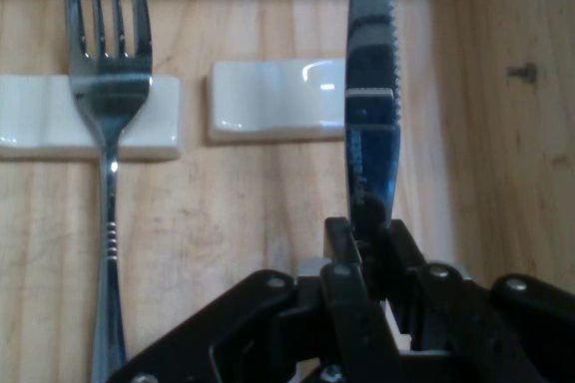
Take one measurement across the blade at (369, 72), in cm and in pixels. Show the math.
Physical span ≈ 1.4 cm
Opposite edges: (346, 72), (397, 72)
Span in the image = 397 - 346 = 51 px
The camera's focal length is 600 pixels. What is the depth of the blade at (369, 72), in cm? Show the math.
Distance = focal length * physical span / span in the image = 600 * 1.4 / 51 = 16.5 cm
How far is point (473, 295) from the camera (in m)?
0.12
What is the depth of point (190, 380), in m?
0.10
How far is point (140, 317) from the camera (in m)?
0.24
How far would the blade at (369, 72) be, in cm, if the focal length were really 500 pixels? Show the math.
Distance = focal length * physical span / span in the image = 500 * 1.4 / 51 = 13.7 cm
